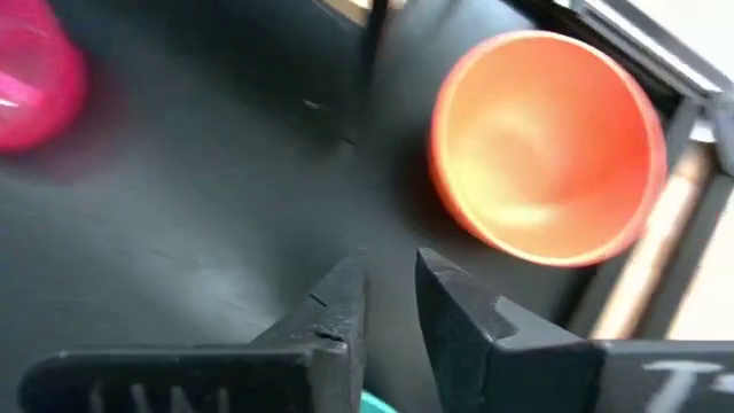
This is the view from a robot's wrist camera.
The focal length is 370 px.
The distance from the camera to the red bowl at pixel <547, 155> is 11.6 inches.
Ranking pixel <315, 294> and pixel <122, 165> by depth, the farther comes out as pixel <122, 165>.
Measured from the camera, pixel <477, 41> is 12.2 inches away.
Measured in 3D, the distance from pixel <122, 165> to the red bowl at pixel <547, 155> is 12.5 inches.
In camera coordinates, pixel <684, 139> has a depth of 12.1 inches.
Of pixel <606, 195> and pixel <715, 381>, the one in front from the camera's view is pixel <715, 381>.
In camera coordinates, pixel <657, 317> has a depth of 10.6 inches.
